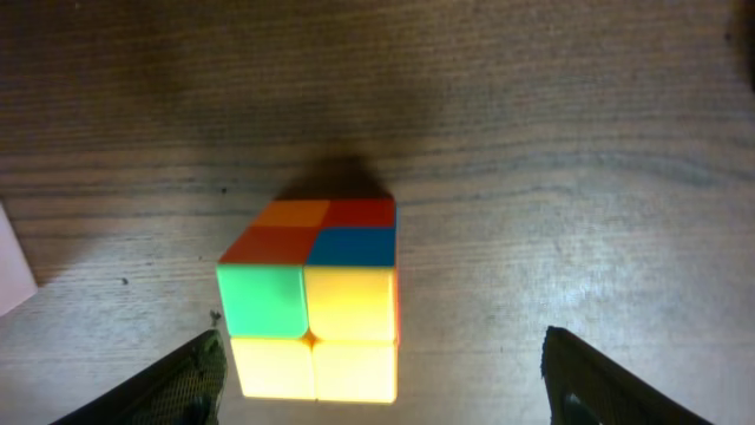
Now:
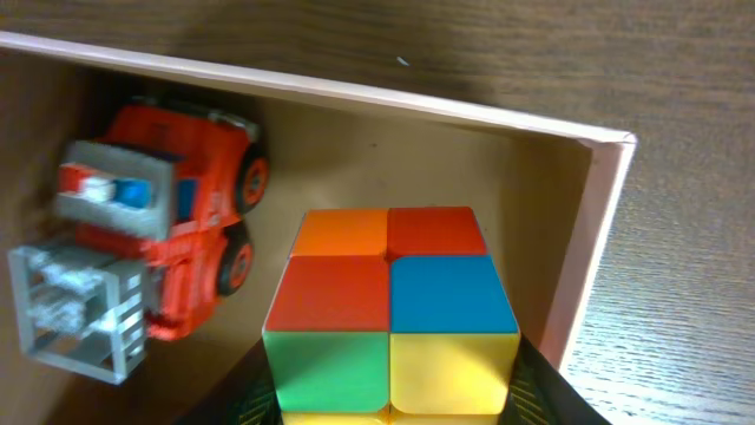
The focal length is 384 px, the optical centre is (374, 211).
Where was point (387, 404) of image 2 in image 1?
moved
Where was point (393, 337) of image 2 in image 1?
moved
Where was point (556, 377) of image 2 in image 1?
on the gripper
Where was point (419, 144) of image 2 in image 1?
out of view
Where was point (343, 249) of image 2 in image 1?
moved
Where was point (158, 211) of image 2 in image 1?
out of view
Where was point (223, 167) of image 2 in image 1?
out of view
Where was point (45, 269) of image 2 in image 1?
out of view
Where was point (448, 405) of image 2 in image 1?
moved
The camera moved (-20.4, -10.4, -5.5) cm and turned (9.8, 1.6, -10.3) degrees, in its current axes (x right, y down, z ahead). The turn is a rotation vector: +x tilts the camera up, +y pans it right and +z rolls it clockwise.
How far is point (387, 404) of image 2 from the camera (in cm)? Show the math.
Same point in image 1: it moved, so can't triangulate
Depth ≈ 8.0 cm
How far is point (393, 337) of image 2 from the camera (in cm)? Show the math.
Same point in image 1: it moved, so can't triangulate
Depth ≈ 7.3 cm
